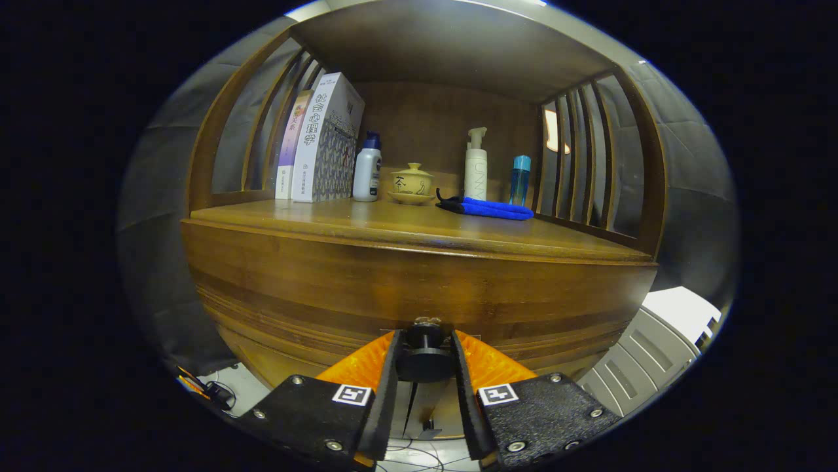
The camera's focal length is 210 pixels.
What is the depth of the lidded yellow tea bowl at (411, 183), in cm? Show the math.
True size ≈ 6.8 cm
Edge pixels: (391, 183), (431, 184)
Size in the image = sqrt((431 - 391)^2 + (184 - 183)^2) = 40 px
Distance from the camera = focal length * true size / size in the image = 210 * 6.8 / 40 = 35.7 cm
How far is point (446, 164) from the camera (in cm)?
44.6
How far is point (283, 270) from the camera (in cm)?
12.6
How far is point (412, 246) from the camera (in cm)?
12.9
